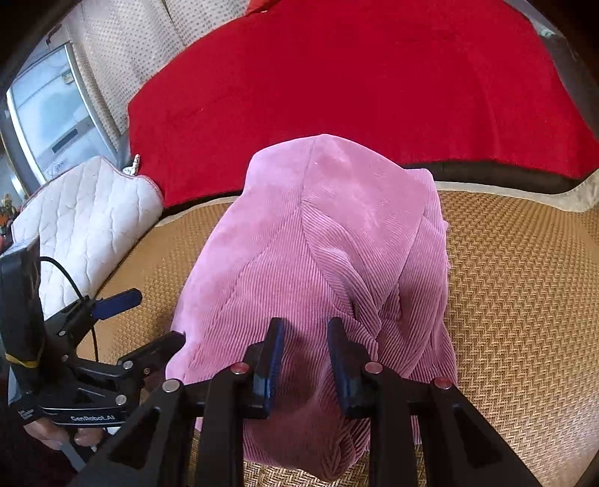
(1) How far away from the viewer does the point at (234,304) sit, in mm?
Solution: 130 millimeters
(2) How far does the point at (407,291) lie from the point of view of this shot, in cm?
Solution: 13.1 centimeters
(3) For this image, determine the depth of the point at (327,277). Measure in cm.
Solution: 13.2 centimeters
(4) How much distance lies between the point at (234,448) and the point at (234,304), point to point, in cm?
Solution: 9.3 centimeters
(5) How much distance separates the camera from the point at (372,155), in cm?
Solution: 19.0 centimeters
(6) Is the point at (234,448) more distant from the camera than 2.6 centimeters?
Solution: yes
